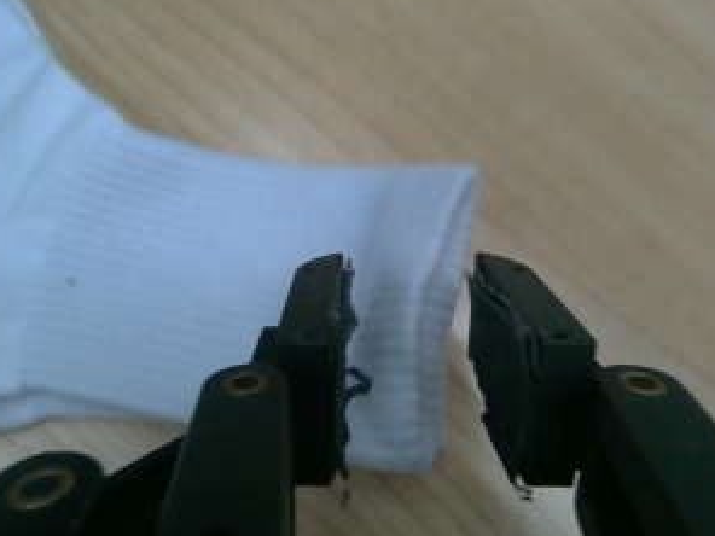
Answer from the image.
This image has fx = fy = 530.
distance from the point at (269, 373) to the point at (530, 10) (millimetres)?
About 150 millimeters apart.
68 millimeters: is the point at (271, 73) farther than that from the camera? (Y/N)
Y
Identify whichever of the point at (269, 373) and the point at (530, 10) lies farther from the camera.
The point at (530, 10) is further away.
what is distance of the point at (165, 83) to the camera
(in millimetres)
Depth: 166 millimeters.
